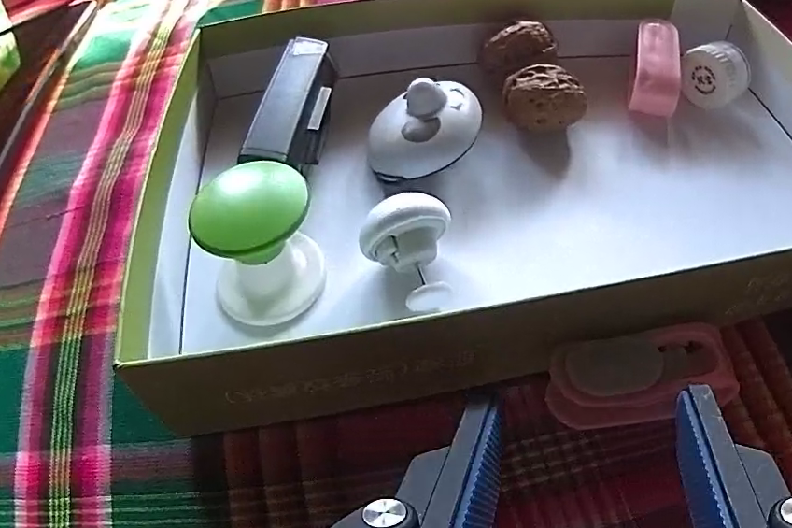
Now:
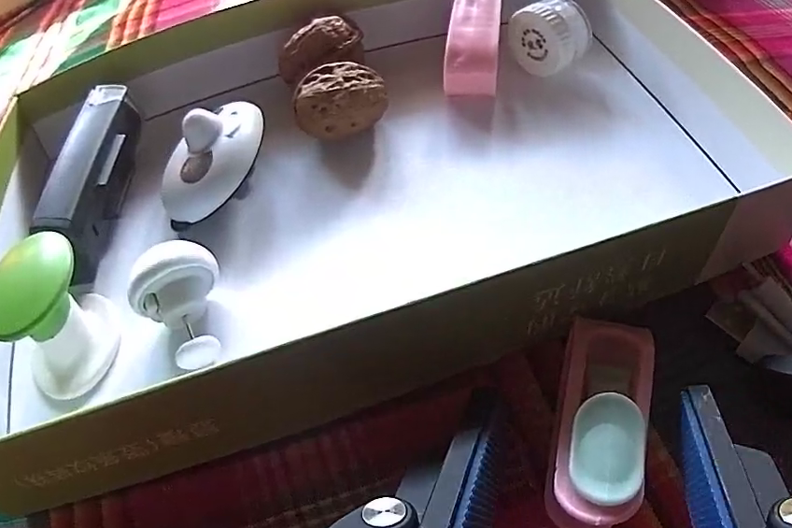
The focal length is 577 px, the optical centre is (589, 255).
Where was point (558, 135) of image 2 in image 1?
[722, 160]
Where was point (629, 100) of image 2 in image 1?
[774, 139]
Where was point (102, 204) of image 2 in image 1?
[309, 147]
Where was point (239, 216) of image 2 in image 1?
[447, 182]
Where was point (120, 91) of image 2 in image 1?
[320, 46]
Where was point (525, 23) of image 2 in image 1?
[698, 60]
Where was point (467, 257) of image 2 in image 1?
[660, 249]
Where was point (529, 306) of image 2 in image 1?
[740, 288]
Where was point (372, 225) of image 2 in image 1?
[577, 210]
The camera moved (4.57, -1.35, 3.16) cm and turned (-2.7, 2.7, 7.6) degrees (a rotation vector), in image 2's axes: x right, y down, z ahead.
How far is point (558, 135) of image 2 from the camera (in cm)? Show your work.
Same point in image 1: (722, 160)
Lens distortion: small
With the camera's turn undone = (722, 160) rotated by (2.7, -2.7, -7.6) degrees = (679, 118)
Shift in x = 679 - 558 = 121 px
Pixels from centre = 679 - 589 = 90 px
Depth = (focal length * move right - pixels from centre * move ahead) / shift = (577 * 4.57 - 90 * 3.16) / 121 = (2636.89 - 284.4) / 121 = 2352.49 / 121 = 19.4 cm
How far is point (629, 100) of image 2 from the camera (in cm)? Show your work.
Same point in image 1: (774, 139)
Lens distortion: too large to triangulate
Estimated depth ≈ 20.3 cm
